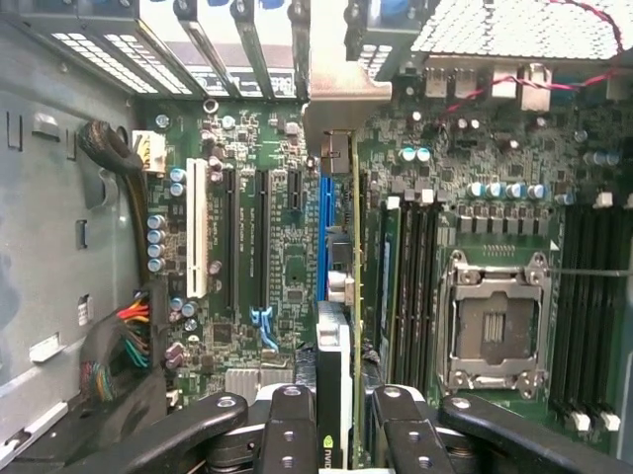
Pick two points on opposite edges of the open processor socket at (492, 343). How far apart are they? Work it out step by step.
Actual span ≈ 8.4 cm
Endpoints: (490, 388), (496, 267)
Apparent span = √((496 - 490)² + (388 - 267)²) = 121 px
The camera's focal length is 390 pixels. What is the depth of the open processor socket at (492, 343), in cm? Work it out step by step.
Distance from the camera = focal length × actual span / apparent span = 390 × 8.4 / 121 = 27.1 cm
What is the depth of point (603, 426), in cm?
25.9
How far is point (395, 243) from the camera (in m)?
0.226
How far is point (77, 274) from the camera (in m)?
0.190
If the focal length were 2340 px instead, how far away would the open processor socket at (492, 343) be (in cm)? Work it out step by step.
Distance from the camera = focal length × actual span / apparent span = 2340 × 8.4 / 121 = 162.4 cm
